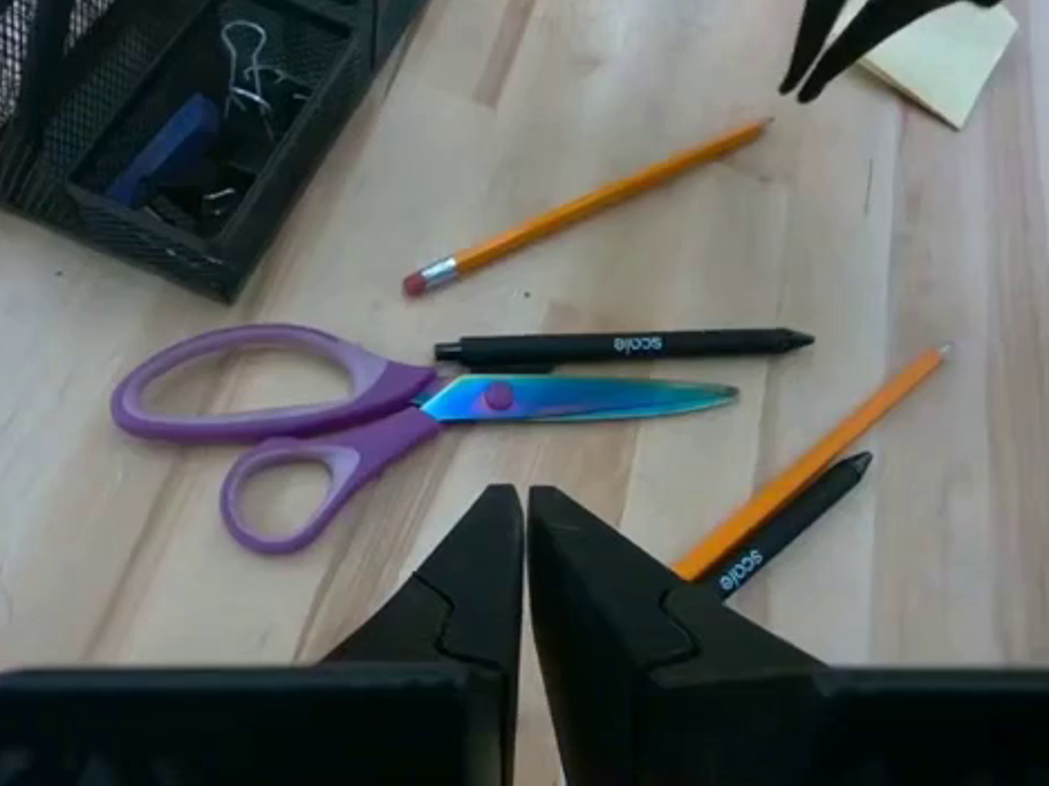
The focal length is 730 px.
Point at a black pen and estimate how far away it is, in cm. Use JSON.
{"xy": [521, 352], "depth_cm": 25.4}
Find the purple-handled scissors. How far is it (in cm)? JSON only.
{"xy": [400, 404], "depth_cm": 24.0}
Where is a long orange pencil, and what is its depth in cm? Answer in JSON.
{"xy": [456, 267], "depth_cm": 26.7}
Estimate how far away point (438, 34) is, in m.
0.313
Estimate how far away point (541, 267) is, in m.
0.275
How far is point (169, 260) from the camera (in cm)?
23.6
